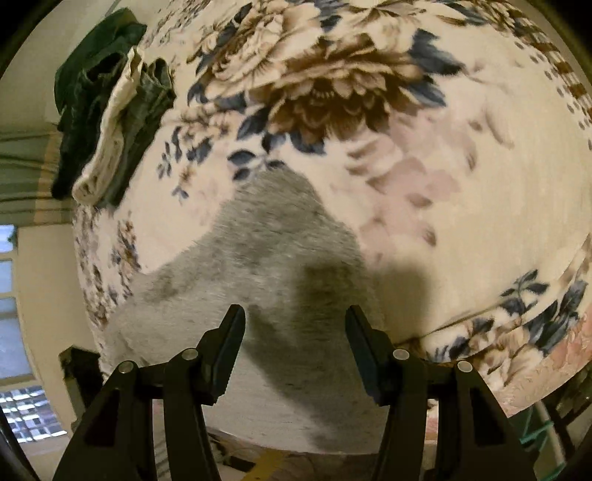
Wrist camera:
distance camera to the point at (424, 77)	11.9 centimetres
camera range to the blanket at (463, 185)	12.1 centimetres
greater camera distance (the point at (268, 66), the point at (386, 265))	the point at (268, 66)
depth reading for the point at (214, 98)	22.4 centimetres
